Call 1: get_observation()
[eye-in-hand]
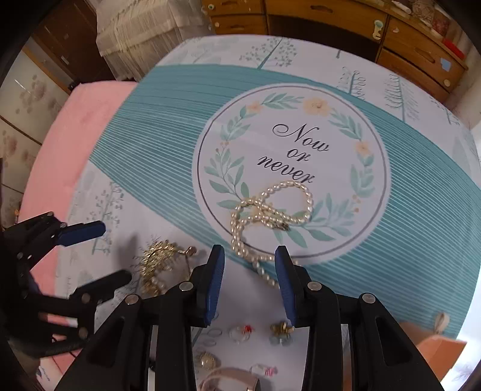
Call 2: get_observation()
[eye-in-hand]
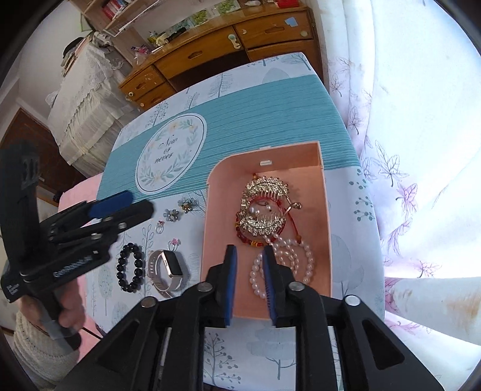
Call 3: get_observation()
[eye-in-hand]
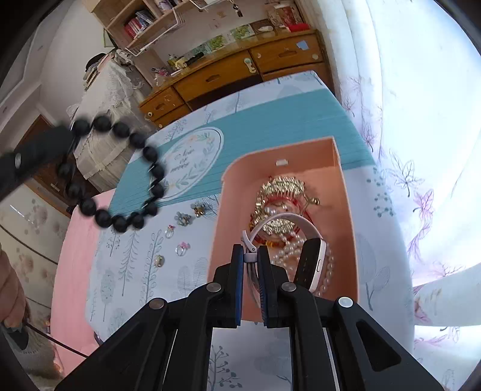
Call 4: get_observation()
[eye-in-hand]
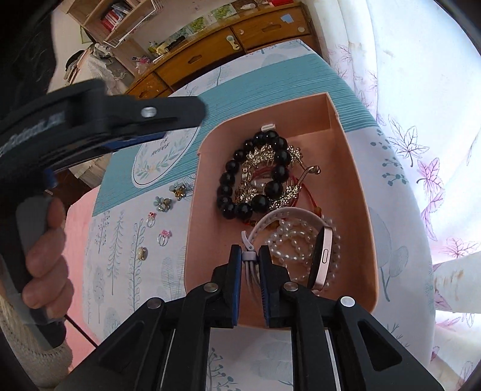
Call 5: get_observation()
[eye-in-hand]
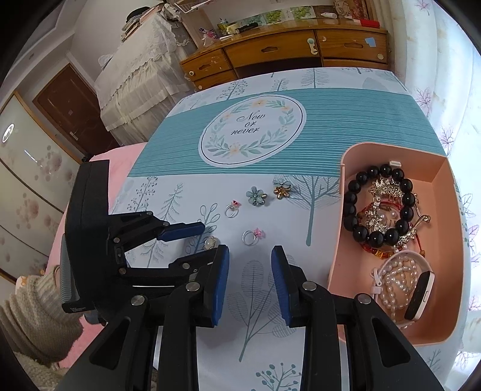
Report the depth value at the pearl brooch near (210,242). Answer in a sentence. The depth is 0.219 m.
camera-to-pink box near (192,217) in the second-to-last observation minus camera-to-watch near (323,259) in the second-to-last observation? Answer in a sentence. It's 0.039 m deeper.
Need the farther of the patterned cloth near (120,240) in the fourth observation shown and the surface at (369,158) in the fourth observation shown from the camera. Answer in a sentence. The patterned cloth near (120,240) in the fourth observation shown sits farther back.
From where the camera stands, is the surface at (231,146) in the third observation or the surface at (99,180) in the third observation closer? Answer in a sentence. I'd say the surface at (231,146) in the third observation.
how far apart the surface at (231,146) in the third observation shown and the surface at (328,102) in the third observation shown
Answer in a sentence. They're about 0.208 m apart.
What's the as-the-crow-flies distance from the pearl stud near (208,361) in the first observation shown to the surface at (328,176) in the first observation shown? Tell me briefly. Approximately 0.217 m.
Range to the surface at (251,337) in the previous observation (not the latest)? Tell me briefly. 0.130 m.
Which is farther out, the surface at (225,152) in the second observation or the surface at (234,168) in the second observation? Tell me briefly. Looks like the surface at (225,152) in the second observation.
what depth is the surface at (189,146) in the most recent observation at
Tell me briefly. Roughly 0.346 m from the viewpoint.
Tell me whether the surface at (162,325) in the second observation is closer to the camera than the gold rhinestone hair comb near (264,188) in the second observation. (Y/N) Y
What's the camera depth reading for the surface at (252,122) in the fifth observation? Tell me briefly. 0.306 m or so.
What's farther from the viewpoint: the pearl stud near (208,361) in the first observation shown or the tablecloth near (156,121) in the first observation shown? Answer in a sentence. It's the tablecloth.
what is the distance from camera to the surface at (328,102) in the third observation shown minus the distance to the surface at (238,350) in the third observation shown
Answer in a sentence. The surface at (328,102) in the third observation shown sits 0.132 m further back.
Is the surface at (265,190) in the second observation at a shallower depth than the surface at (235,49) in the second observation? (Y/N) Y
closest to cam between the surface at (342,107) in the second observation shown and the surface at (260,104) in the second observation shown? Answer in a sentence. The surface at (260,104) in the second observation shown sits closer.
